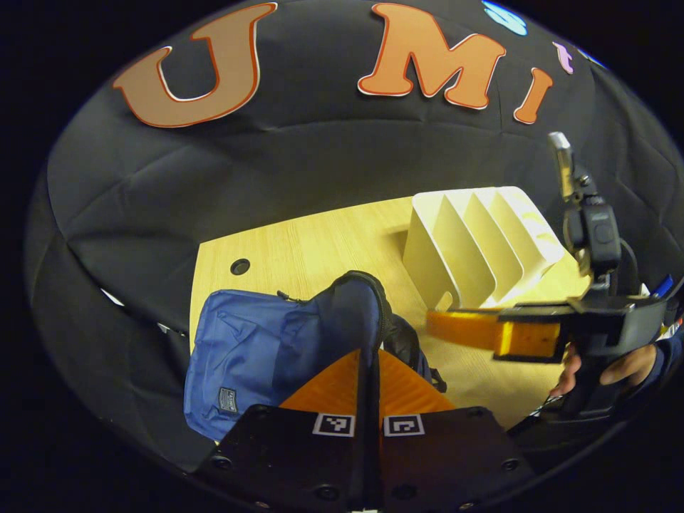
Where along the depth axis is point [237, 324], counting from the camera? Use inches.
13.8 in

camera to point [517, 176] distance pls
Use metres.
0.629 m

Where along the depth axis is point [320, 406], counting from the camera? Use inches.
3.1 in

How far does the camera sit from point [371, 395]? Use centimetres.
8.8 cm

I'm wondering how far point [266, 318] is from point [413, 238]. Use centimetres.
33.8 cm

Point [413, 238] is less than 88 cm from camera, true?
yes

